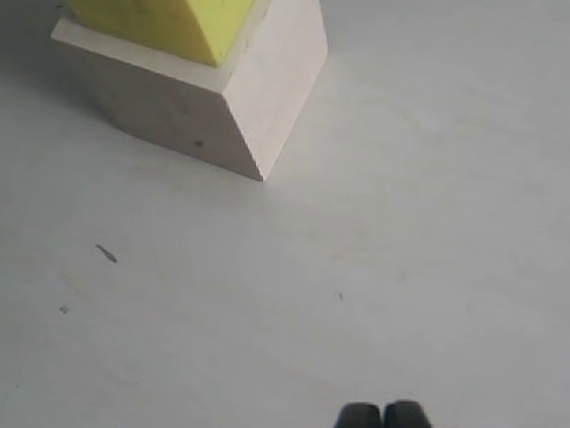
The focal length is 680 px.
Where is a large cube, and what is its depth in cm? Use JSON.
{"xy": [227, 116], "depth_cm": 28.1}
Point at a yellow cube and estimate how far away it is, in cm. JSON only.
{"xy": [181, 8], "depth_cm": 23.7}
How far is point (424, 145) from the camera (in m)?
0.342
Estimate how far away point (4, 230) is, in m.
0.340
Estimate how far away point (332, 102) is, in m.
0.352
